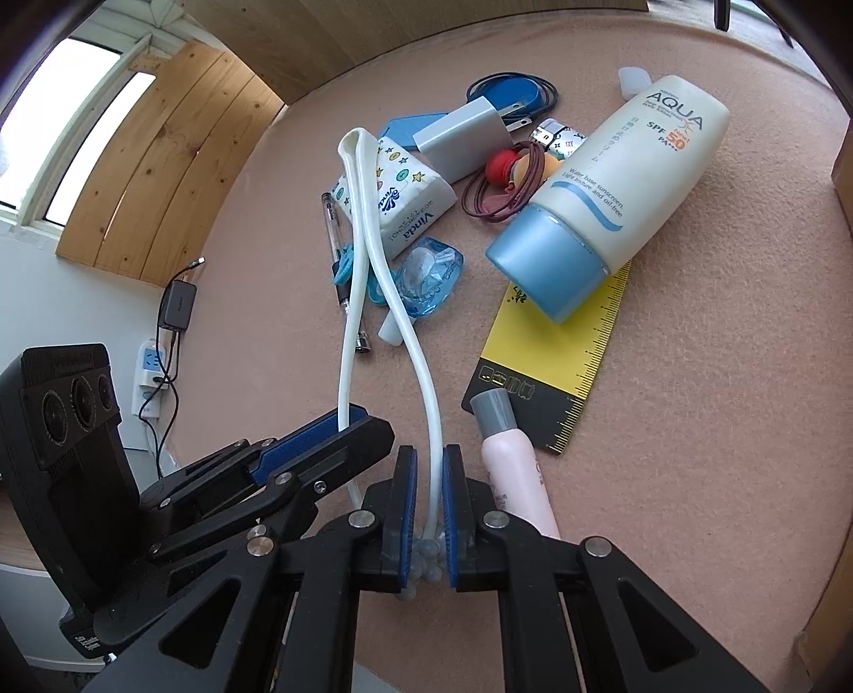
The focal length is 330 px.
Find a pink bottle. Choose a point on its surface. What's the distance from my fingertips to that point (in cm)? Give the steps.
Where the fingertips would meet: at (431, 461), depth ≈ 12.9 cm
Pink bottle: at (512, 469), depth ≈ 10.9 cm
Ahead = object depth - fingertip depth = 10.9 - 12.9 = -2.0 cm
Right of the fingertips ≈ 2.8 cm
Down from the fingertips ≈ -0.2 cm
Straight-line distance = √(ahead² + right² + down²) = √((-2.0)² + 2.8² + (-0.2)²) = 3.4 cm
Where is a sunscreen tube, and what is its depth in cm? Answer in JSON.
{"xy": [613, 187], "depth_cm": 8.8}
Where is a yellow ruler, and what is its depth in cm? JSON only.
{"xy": [565, 363], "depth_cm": 12.2}
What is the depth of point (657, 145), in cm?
7.7
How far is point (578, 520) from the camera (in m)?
0.109
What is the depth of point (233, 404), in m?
0.250
